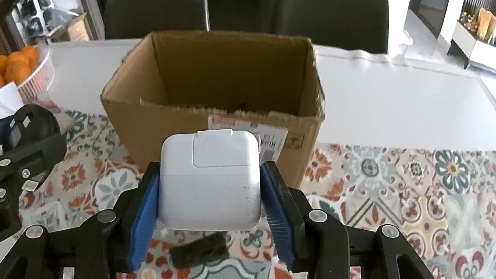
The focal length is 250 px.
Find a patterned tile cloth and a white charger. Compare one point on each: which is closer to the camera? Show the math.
Patterned tile cloth: pixel (382, 182), depth ≈ 29.7 cm
White charger: pixel (211, 169), depth ≈ 9.9 cm
Compare the depths: 9.9 < 29.7
Answer: white charger
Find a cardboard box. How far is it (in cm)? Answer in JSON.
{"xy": [178, 82], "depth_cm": 41.2}
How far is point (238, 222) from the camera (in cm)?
9.0
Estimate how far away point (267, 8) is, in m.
1.598
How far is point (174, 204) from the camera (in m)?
0.094
